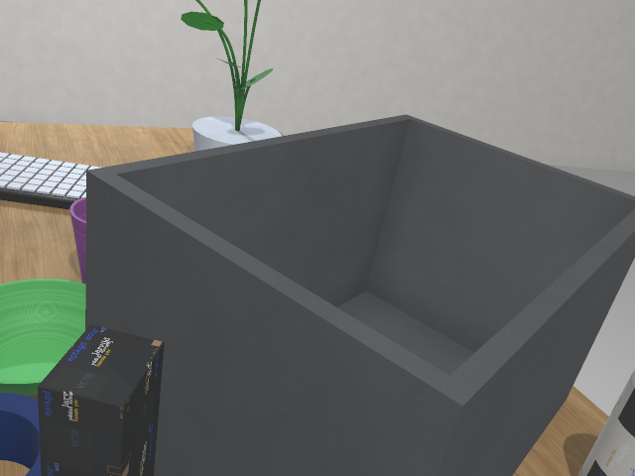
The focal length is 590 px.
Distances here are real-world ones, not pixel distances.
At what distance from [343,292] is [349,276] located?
20mm

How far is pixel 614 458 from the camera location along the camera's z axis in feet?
1.493

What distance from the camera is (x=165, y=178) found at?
0.395 m

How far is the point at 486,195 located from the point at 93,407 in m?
0.448

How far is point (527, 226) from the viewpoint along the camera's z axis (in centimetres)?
57.4

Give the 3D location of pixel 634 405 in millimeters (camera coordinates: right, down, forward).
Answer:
(235, 124, 440)

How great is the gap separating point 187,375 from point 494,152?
0.378 m

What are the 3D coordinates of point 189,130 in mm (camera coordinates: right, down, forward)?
(-251, -211, 1152)

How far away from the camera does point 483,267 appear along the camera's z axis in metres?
0.614

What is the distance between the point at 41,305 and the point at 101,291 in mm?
206

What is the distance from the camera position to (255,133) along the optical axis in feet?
2.742

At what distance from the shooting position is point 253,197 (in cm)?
47.6

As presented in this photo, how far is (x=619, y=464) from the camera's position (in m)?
0.451

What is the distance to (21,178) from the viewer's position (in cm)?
79.2

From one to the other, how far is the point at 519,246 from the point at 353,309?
7.80 inches

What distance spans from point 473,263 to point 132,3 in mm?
2506

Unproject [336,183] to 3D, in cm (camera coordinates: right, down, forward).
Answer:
(1.9, -5.2, 56.6)

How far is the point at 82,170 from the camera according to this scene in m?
0.853
